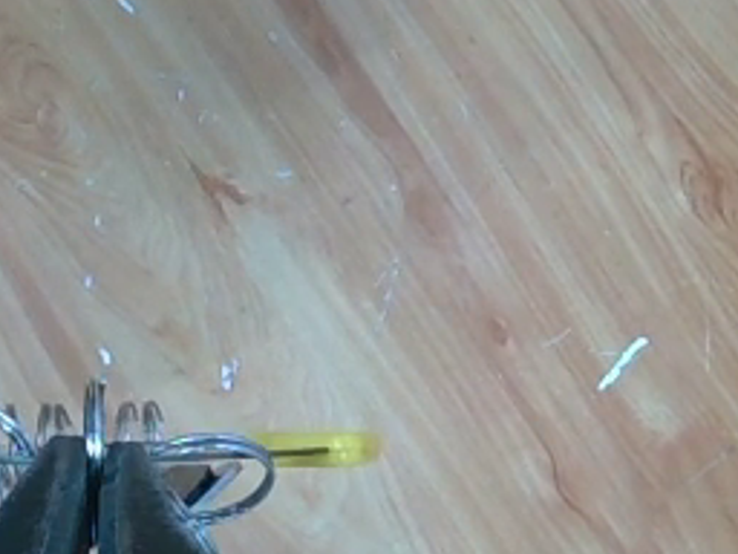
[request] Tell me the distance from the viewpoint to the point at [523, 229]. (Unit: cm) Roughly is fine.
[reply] about 43 centimeters
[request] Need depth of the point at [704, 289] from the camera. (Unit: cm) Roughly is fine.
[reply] about 44 centimeters
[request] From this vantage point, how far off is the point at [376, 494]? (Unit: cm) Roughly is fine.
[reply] about 40 centimeters
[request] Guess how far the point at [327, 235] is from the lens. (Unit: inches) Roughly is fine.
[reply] about 16 inches
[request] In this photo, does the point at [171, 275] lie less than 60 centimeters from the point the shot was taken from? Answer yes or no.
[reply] yes
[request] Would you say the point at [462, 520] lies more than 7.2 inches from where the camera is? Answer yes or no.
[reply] yes
